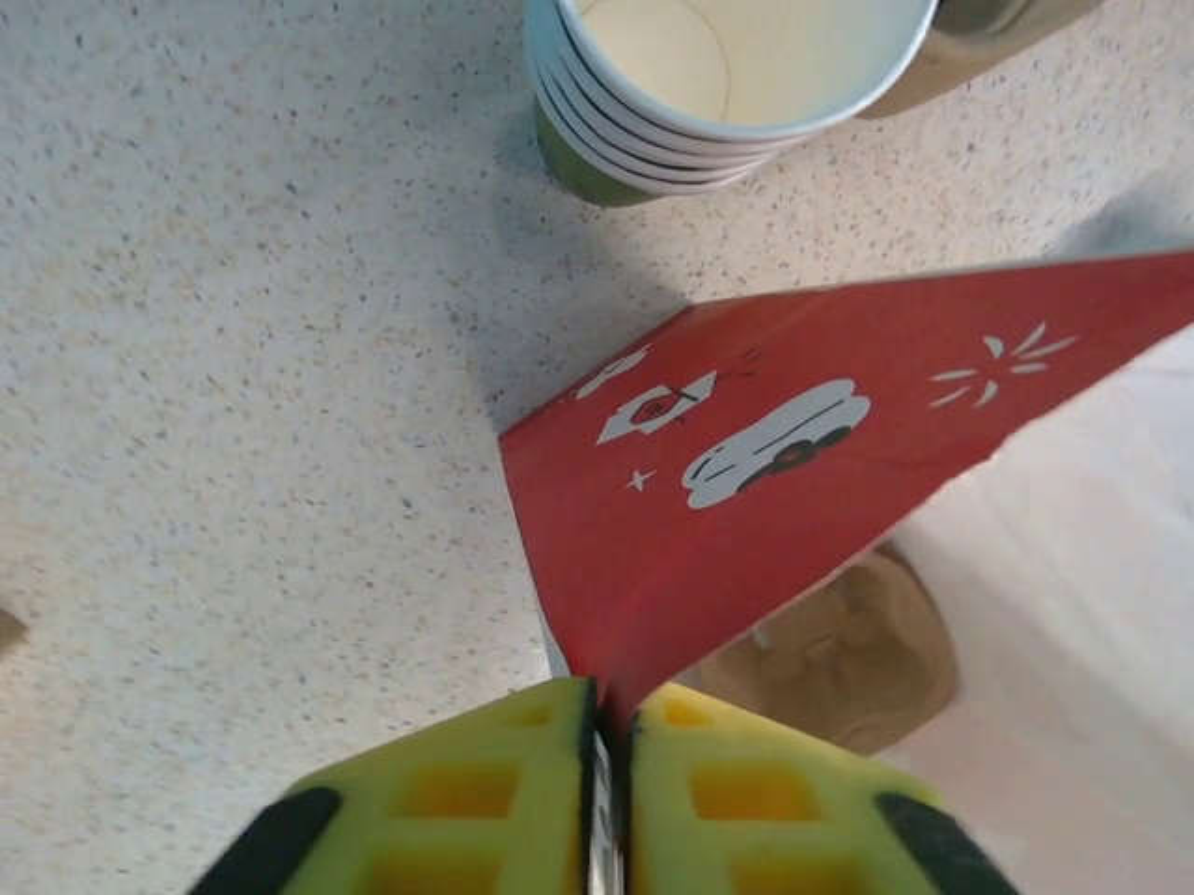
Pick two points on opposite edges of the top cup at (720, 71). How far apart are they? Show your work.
Actual span ≈ 6.8 cm
Endpoints: (594, 71), (902, 71)
Span in the image = 902 - 594 = 308 px
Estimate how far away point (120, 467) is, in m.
0.304
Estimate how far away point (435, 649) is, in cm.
34.0
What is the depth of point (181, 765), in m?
0.328
